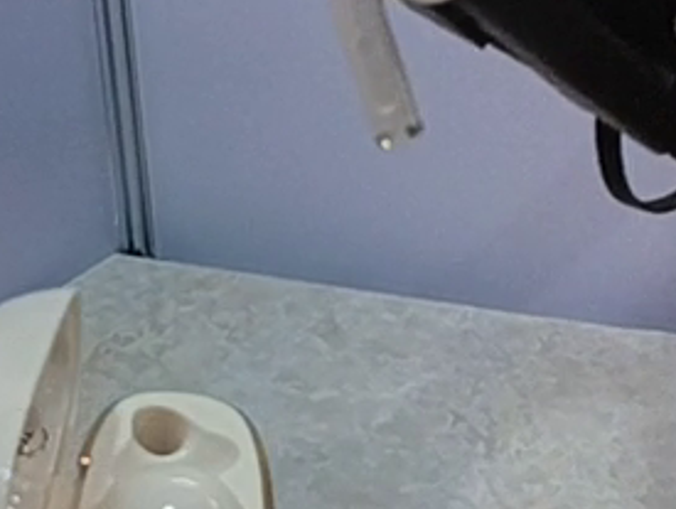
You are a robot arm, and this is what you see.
The depth of the surface at (615, 497) is 531 mm.
The depth of the surface at (424, 183) is 861 mm.
From the viewpoint of this photo, the surface at (229, 360) is 712 mm away.
When the surface at (465, 188) and the surface at (374, 394) are compared by camera distance, the farther is the surface at (465, 188).
The surface at (620, 343) lies at roughly 734 mm from the camera.
